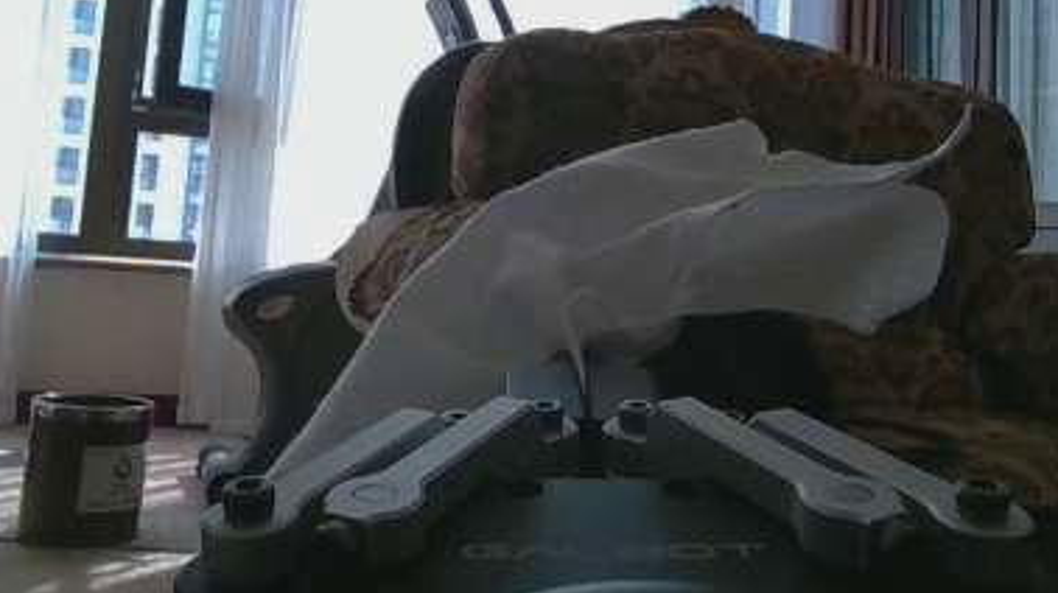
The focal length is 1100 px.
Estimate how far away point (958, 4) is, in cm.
337.5
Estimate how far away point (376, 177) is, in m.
3.290
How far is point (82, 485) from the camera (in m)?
2.005
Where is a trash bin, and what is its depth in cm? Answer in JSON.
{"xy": [90, 440], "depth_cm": 200.9}
